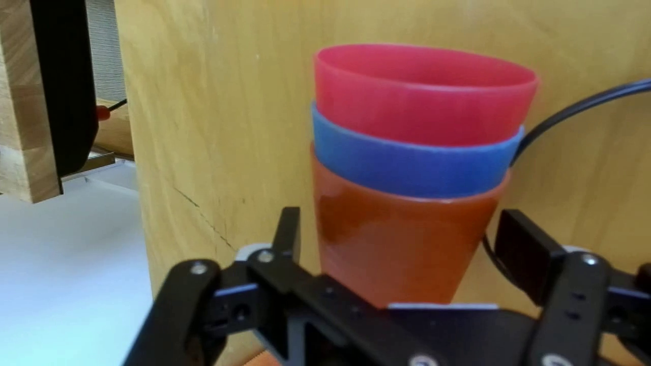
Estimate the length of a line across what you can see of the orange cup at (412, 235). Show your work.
True span ~ 6.5 cm
Edge pixels: (317, 222), (478, 244)
Span in the image = sqrt((478 - 317)**2 + (244 - 222)**2) = 162 px
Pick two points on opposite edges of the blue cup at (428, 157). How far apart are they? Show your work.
True span ~ 6.8 cm
Edge pixels: (314, 144), (508, 166)
Span in the image = sqrt((508 - 314)**2 + (166 - 144)**2) = 195 px
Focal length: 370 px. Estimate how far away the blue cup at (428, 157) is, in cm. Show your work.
Depth = focal length * true span / span in the image = 370 * 6.8 / 195 = 12.9 cm
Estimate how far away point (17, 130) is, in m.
0.353
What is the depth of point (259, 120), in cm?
21.4
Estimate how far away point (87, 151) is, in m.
0.431
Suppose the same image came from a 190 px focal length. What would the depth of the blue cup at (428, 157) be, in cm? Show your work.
Depth = focal length * true span / span in the image = 190 * 6.8 / 195 = 6.6 cm
